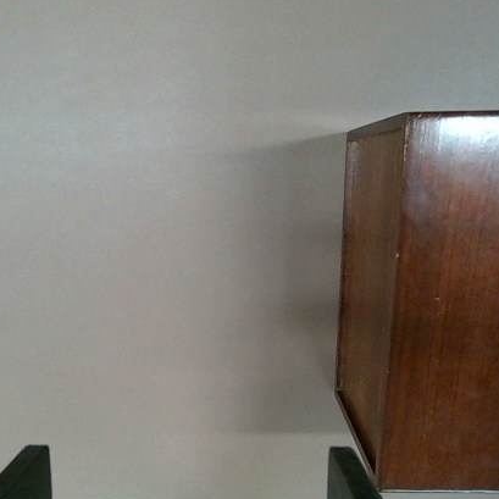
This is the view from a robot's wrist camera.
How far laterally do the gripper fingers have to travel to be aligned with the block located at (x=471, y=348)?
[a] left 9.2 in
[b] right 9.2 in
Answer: [b] right 9.2 in
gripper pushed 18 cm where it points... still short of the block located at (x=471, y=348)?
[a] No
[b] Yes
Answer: [b] Yes
